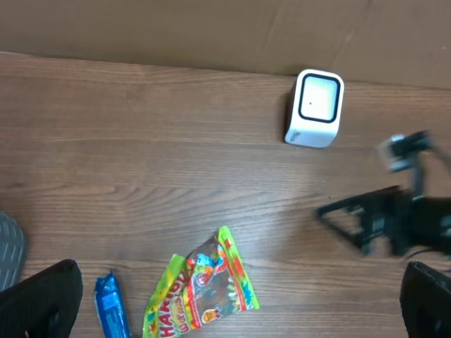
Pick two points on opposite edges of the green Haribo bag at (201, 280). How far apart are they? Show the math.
True span ≈ 15.2 cm
Opposite edges: (149, 300), (243, 266)
Apparent span = √((243 - 149)² + (300 - 266)²) = 100 px
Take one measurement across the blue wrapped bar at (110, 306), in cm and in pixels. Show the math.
True span ≈ 3.7 cm
Opposite edges: (97, 309), (124, 303)
Apparent span = √((124 - 97)² + (309 - 303)²) = 28 px
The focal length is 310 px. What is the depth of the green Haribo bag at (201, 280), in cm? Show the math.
Depth = focal length × true span / apparent span = 310 × 15.2 / 100 = 47.1 cm
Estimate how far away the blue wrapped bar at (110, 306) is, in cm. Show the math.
Depth = focal length × true span / apparent span = 310 × 3.7 / 28 = 41.0 cm
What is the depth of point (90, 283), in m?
0.091
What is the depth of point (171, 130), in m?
0.572
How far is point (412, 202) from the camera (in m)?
0.329
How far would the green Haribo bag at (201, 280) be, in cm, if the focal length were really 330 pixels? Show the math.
Depth = focal length × true span / apparent span = 330 × 15.2 / 100 = 50.2 cm
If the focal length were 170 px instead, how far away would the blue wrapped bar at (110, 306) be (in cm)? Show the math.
Depth = focal length × true span / apparent span = 170 × 3.7 / 28 = 22.5 cm
